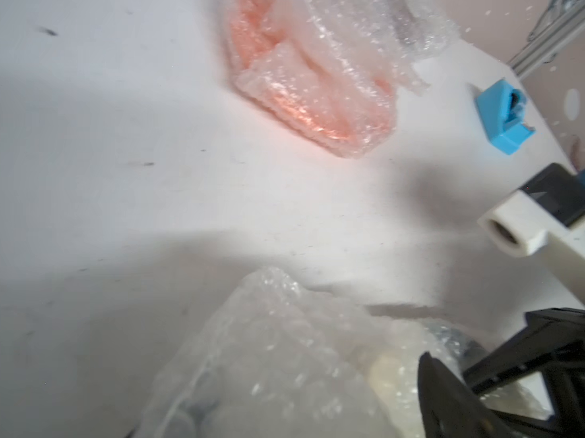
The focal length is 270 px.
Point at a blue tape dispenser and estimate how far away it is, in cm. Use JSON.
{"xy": [502, 101], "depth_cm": 38.4}
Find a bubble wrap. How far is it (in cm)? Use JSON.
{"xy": [325, 48], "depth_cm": 16.5}
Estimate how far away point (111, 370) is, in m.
0.099
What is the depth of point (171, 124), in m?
0.149
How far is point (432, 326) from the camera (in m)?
0.182
